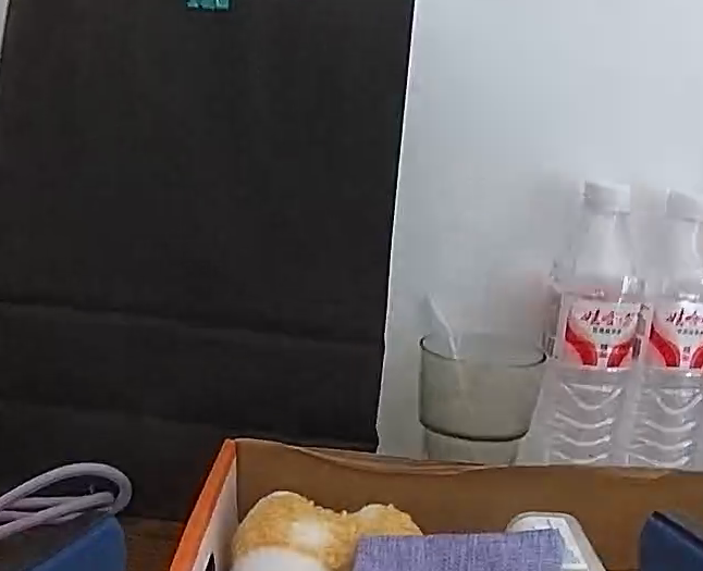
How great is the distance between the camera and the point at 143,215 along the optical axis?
0.466 metres

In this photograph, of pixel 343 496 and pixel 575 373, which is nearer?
pixel 343 496

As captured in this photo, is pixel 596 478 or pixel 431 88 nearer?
pixel 596 478

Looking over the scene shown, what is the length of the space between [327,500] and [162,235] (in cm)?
18.0

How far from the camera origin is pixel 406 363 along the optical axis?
0.586 metres

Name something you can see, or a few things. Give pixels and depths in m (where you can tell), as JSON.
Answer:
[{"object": "cardboard box", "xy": [495, 464]}, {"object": "black bag", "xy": [192, 209], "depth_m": 0.463}]

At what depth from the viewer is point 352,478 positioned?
44.7 cm

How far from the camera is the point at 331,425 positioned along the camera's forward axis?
479mm

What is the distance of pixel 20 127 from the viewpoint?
1.506 ft

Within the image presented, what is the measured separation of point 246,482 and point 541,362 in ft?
0.718

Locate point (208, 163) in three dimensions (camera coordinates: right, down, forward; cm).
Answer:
(-8.2, -7.0, 45.9)

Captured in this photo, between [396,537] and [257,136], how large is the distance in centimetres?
23.1

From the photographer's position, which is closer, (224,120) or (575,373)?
(224,120)

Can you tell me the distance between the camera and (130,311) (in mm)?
475

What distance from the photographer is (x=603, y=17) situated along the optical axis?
1.760ft

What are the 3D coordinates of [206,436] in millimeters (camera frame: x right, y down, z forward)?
(-89, 91, 484)

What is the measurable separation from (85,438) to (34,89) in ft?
0.712

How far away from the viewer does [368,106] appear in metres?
0.442
